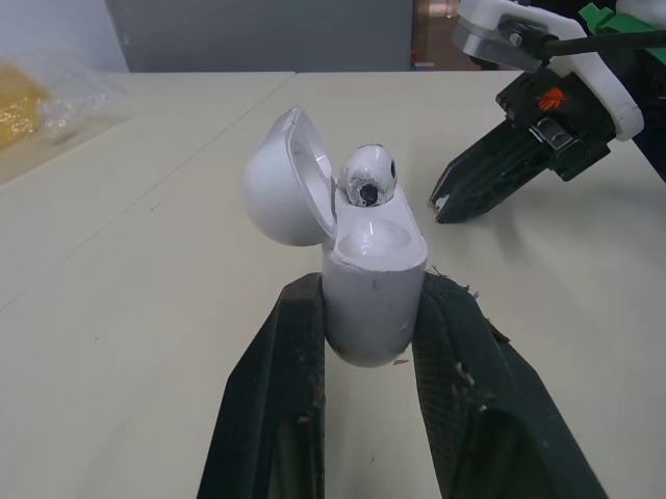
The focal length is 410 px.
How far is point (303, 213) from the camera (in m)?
0.075
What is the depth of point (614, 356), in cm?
19.1
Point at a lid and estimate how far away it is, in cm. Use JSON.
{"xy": [279, 182], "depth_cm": 7.2}
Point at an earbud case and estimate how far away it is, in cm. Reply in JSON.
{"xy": [375, 312], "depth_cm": 7.8}
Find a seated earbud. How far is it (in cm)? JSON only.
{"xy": [365, 177], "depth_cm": 8.4}
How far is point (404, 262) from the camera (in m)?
0.075
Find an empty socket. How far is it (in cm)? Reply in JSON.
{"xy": [377, 245], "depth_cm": 7.7}
